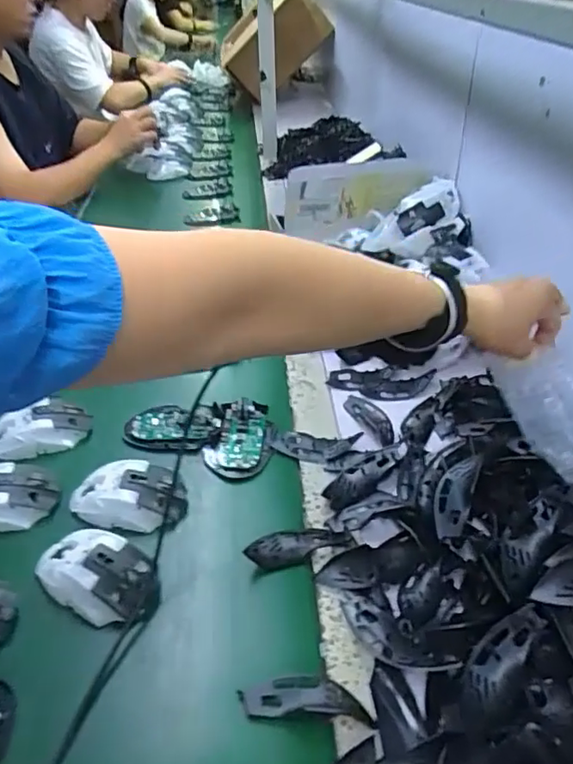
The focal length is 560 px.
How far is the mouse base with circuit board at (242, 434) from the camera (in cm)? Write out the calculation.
Edge pixels: (242, 398), (242, 480)
True span ≈ 9.4 cm
Span in the image = 480 − 398 = 82 px
Distance = focal length × true span ÷ span in the image = 560 × 9.4 ÷ 82 = 64.2 cm
